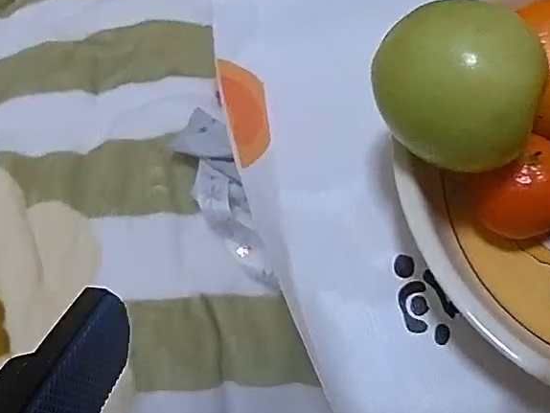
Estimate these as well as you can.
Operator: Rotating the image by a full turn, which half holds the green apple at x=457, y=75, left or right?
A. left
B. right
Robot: B.
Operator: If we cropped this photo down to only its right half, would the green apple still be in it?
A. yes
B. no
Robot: A.
